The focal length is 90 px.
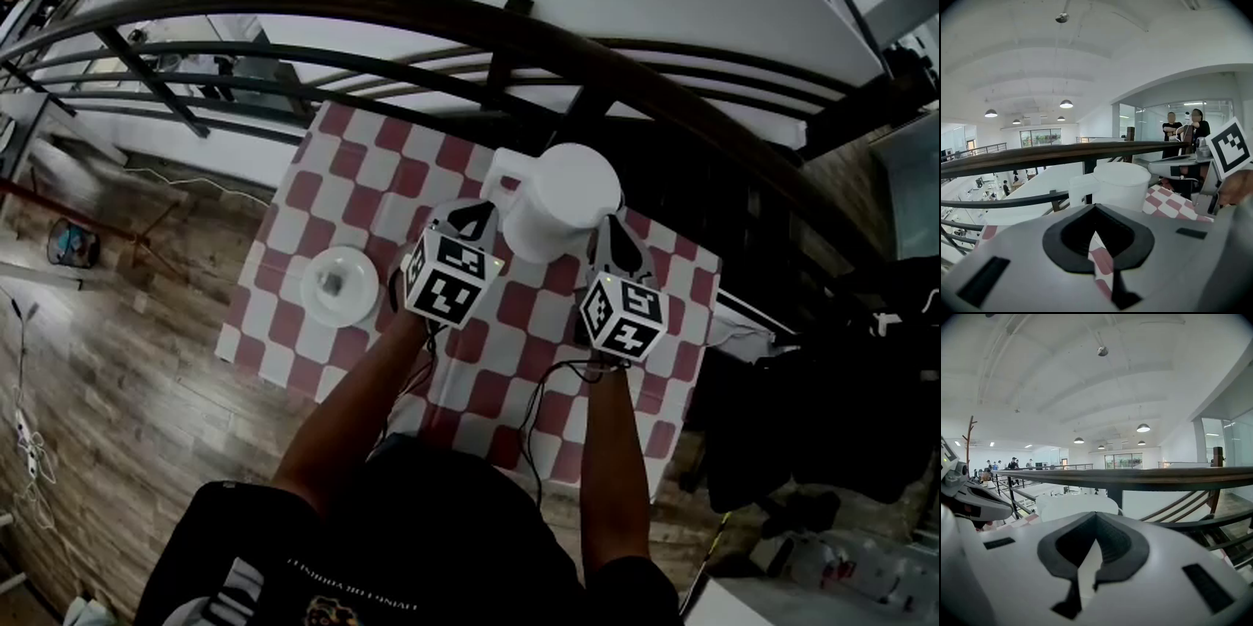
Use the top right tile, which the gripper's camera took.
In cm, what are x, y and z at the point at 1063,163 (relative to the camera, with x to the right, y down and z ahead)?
(-13.6, 3.1, 35.5)

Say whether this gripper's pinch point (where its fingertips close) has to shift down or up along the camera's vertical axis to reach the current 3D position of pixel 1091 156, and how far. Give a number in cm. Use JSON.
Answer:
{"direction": "up", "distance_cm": 5.4}

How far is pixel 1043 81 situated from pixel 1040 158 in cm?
422.6

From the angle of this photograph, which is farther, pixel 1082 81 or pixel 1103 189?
pixel 1082 81

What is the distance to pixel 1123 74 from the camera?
1951mm

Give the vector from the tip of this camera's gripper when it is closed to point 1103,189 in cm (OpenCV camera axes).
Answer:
(1.0, 1.0, 6.2)

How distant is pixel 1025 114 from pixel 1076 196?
6612 mm

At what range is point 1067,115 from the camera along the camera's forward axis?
18.526 ft

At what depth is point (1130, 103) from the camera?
10.400 feet

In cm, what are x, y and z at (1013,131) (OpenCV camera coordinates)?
(-535.6, -162.5, 452.6)

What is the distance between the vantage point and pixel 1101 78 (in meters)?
2.78

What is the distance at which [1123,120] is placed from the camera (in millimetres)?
3876

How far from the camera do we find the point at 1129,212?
0.08 meters

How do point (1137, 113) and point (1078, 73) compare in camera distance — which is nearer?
point (1078, 73)

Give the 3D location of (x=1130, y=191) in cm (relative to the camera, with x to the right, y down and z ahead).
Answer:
(6.1, 6.5, 15.8)

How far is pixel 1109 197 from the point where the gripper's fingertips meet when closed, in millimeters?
68

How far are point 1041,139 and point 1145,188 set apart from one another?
21.013 feet

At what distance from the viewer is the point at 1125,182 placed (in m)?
0.16

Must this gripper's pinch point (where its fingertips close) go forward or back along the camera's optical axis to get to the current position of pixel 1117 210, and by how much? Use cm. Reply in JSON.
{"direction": "back", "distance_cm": 2.3}

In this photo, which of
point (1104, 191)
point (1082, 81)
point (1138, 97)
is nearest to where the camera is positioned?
point (1104, 191)

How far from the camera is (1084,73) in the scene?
2.70 metres

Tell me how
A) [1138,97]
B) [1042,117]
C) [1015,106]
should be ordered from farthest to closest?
[1042,117] → [1015,106] → [1138,97]

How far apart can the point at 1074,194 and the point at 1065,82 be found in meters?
4.38

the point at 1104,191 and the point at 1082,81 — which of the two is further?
the point at 1082,81

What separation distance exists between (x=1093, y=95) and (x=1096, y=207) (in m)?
4.31

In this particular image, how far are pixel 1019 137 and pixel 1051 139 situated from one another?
2184 mm

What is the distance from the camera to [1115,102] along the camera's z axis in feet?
9.24
